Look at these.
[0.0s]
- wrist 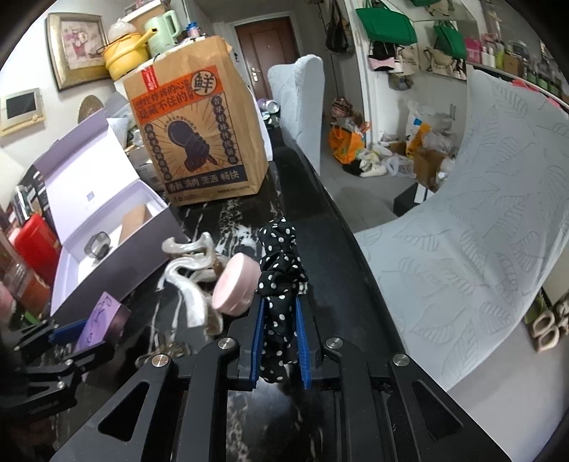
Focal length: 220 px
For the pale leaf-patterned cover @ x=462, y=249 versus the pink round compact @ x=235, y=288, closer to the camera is the pink round compact.
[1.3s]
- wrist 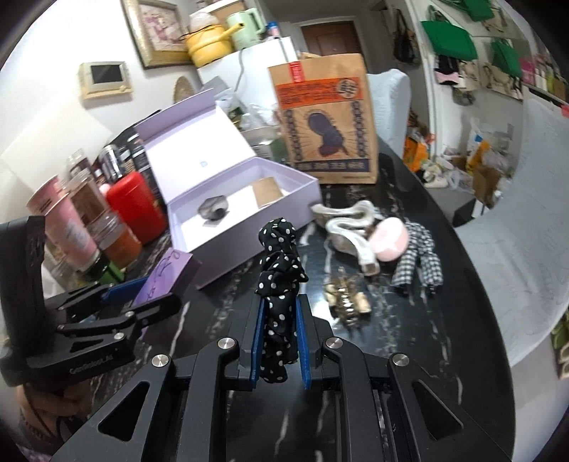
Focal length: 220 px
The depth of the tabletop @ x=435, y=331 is 154 millimeters.
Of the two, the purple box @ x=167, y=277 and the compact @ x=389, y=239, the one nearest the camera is the purple box.
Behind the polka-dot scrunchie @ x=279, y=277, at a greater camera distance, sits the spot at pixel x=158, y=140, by 326 millimeters.
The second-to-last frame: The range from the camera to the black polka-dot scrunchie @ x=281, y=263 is 126 millimeters.
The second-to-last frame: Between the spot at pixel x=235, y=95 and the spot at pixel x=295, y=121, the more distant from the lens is the spot at pixel x=295, y=121.
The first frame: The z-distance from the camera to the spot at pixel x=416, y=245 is 495 millimeters.
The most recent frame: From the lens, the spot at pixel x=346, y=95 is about 272 millimeters away.
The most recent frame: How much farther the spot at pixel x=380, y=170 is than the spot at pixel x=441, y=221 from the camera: 144 millimeters.
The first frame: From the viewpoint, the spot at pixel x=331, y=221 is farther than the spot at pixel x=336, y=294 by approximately 65 millimeters.
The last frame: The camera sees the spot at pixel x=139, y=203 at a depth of 390 millimeters.
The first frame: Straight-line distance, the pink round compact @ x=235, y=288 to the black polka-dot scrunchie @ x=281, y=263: 44 millimeters.
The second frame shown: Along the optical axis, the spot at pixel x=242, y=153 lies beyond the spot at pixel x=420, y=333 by 299 millimeters.
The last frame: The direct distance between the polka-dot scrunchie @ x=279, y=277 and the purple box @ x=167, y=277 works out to 111 millimeters.
